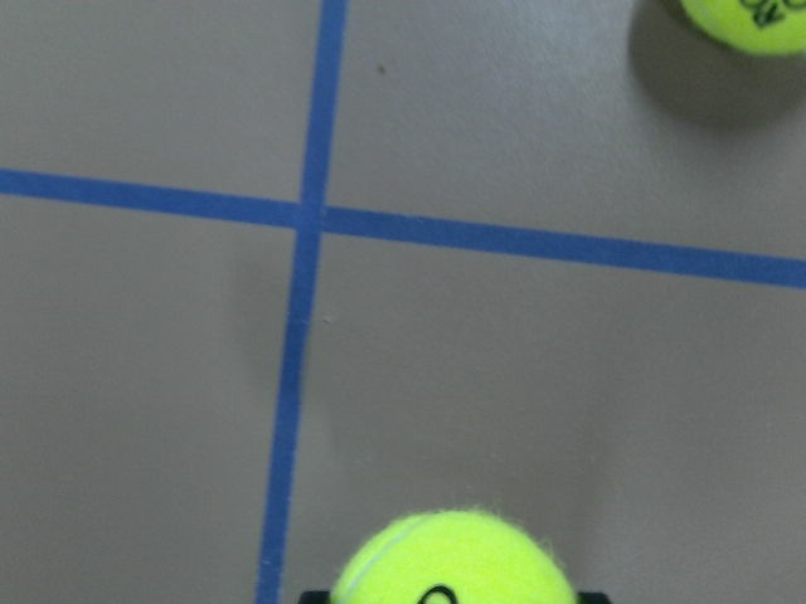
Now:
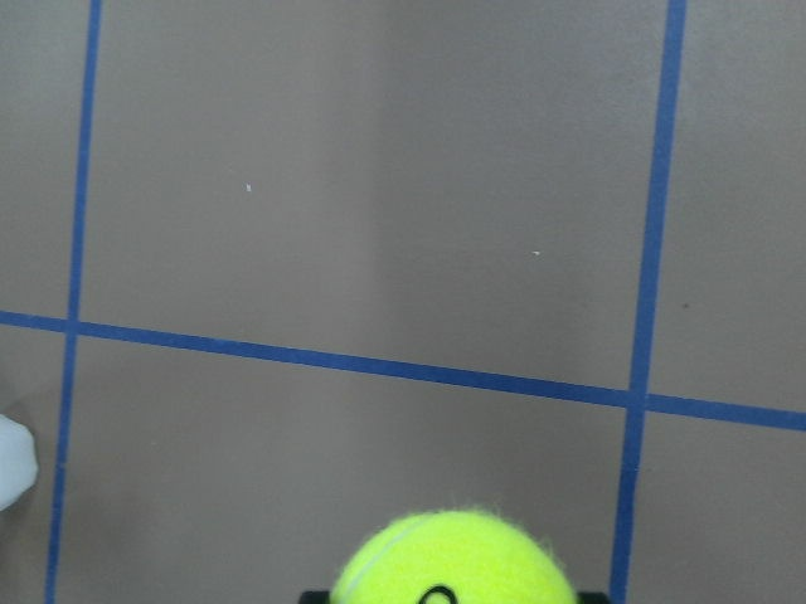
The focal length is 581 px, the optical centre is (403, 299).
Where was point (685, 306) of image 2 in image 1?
[381, 71]
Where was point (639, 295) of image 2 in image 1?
[317, 55]
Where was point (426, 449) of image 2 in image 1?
[9, 303]
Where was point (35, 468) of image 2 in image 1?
out of view
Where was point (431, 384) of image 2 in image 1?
[17, 201]
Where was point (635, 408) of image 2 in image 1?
[307, 229]
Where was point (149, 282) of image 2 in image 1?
out of view
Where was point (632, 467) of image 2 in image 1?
[302, 318]
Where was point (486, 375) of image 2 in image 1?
[98, 185]
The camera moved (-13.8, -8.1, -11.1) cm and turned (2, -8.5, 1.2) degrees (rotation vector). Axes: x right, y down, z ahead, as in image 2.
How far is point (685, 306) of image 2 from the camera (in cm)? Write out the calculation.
Same point in image 1: (381, 71)
Lens distortion: small
With the camera's turn undone = (381, 71) rotated by (-2, 8.5, -1.2) degrees = (463, 93)
Shift in x = 463 - 685 = -222 px
Pixels from centre = 463 - 403 = 60 px
Depth = (focal length * move right - pixels from centre * move ahead) / shift = (581 * (-13.8) - 60 * (-11.1)) / (-222) = (-8017.8 - (-666)) / (-222) = -7351.8 / (-222) = 33.1 cm
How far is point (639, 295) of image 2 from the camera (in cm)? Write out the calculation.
Same point in image 1: (317, 55)
Lens distortion: small
With the camera's turn undone = (317, 55) rotated by (-2, 8.5, -1.2) degrees = (400, 82)
Shift in x = 400 - 639 = -239 px
Pixels from centre = 400 - 403 = -3 px
Depth = (focal length * move right - pixels from centre * move ahead) / shift = (581 * (-13.8) - (-3) * (-11.1)) / (-239) = (-8017.8 - 33.3) / (-239) = -8051.1 / (-239) = 33.7 cm
